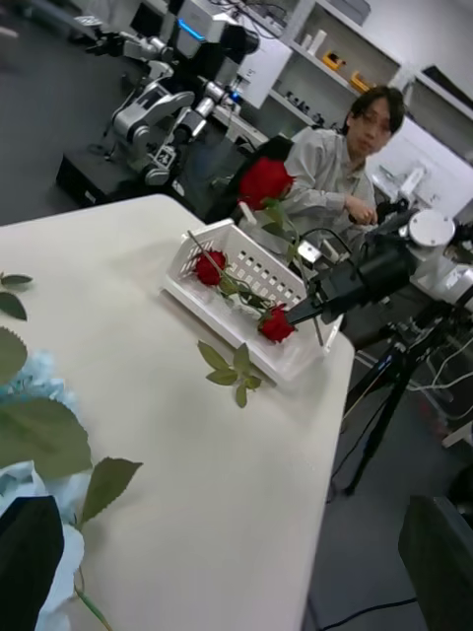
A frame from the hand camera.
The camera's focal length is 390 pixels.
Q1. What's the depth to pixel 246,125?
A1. It's 287.6 cm away.

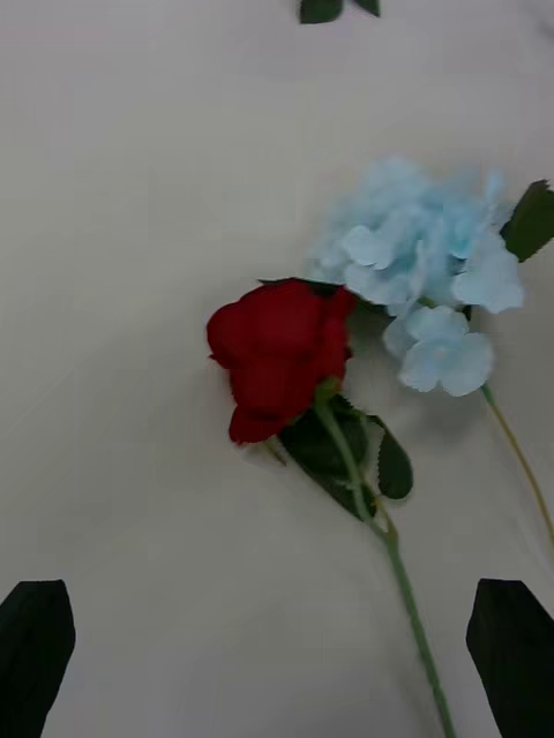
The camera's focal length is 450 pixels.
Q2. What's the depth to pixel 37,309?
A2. It's 24.4 cm away.

